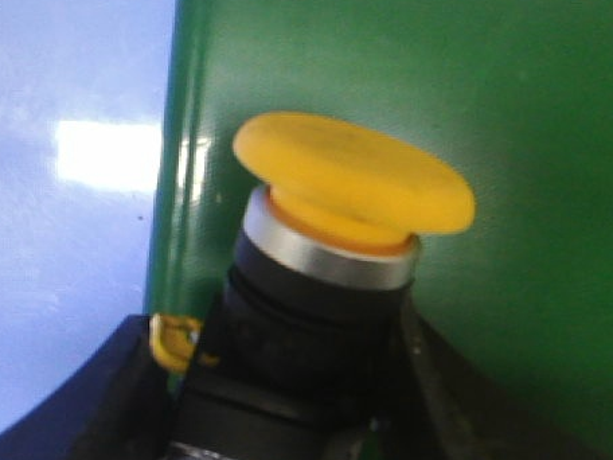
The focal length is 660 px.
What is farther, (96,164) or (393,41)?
(96,164)

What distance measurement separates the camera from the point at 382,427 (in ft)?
0.384

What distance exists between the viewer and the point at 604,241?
0.525 feet

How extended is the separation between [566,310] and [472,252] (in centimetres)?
2.6

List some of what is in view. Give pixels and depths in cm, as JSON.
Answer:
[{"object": "button", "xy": [344, 191], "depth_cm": 10.8}]

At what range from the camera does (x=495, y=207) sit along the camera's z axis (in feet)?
0.518

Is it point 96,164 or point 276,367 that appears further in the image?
point 96,164

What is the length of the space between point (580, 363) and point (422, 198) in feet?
0.254

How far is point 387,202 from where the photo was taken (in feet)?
0.359

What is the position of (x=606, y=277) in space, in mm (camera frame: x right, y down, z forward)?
(71, 11, 161)

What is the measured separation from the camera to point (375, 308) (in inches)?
4.32

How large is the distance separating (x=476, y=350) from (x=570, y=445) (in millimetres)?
81

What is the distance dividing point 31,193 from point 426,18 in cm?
14.2

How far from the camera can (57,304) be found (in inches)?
8.72

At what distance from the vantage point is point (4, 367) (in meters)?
0.222

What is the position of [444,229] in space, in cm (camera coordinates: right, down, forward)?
(2.4, 0.0, 11.6)

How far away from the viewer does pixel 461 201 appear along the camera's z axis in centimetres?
11.9

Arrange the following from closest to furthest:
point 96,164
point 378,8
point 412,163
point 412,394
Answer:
point 412,394, point 412,163, point 378,8, point 96,164
